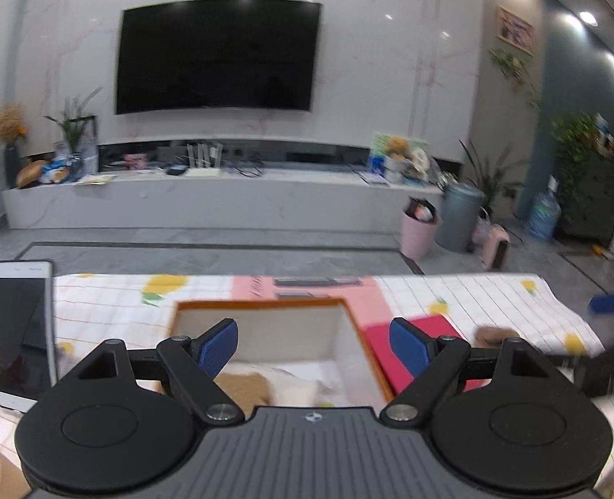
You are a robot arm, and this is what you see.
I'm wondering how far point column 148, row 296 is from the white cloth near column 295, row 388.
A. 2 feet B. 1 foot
B
